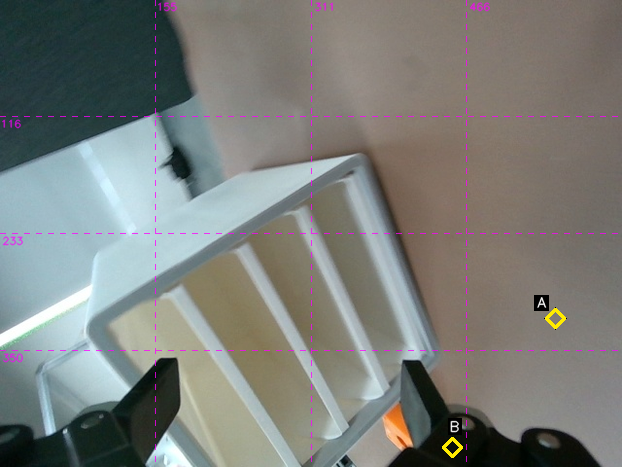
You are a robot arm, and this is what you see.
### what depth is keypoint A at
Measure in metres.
0.300 m.

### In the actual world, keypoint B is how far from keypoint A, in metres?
0.260 m.

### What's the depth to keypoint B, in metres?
0.094 m.

